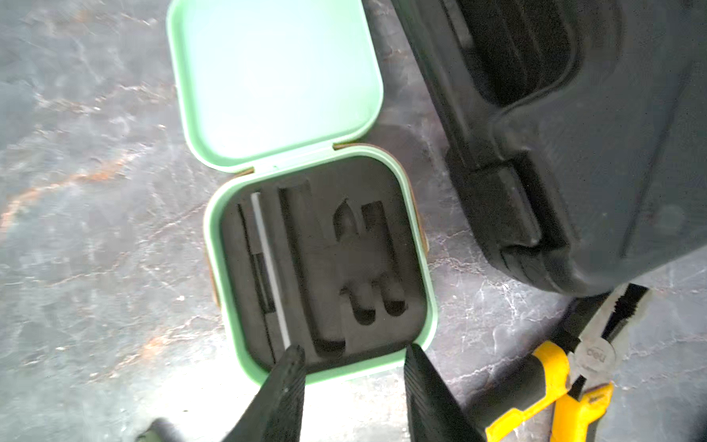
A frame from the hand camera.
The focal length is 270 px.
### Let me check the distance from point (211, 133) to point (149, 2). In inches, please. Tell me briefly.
Around 3.6 inches.

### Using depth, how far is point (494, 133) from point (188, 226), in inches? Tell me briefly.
Approximately 6.5 inches.

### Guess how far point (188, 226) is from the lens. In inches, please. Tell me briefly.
6.3 inches from the camera.

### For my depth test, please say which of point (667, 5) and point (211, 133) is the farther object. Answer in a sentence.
It's point (211, 133).

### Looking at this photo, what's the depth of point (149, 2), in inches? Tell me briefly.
Maybe 6.3 inches.

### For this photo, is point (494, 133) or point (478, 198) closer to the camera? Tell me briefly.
Should be point (494, 133).

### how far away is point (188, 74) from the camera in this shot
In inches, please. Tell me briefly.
About 5.9 inches from the camera.

